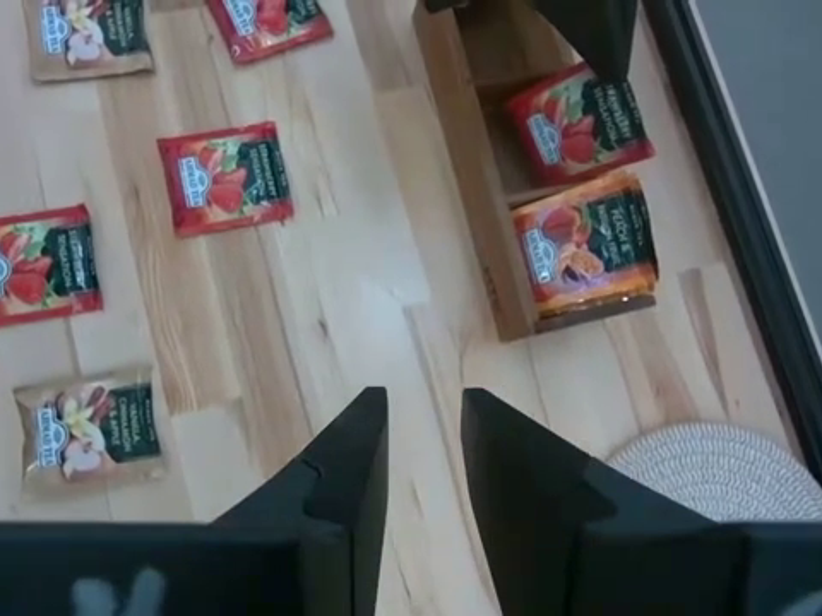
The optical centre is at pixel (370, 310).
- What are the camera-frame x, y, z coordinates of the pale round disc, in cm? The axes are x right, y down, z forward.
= 22.3, 10.2, 36.7
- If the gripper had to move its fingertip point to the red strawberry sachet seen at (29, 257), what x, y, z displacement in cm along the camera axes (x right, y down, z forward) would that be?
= -21.4, -5.1, 21.9
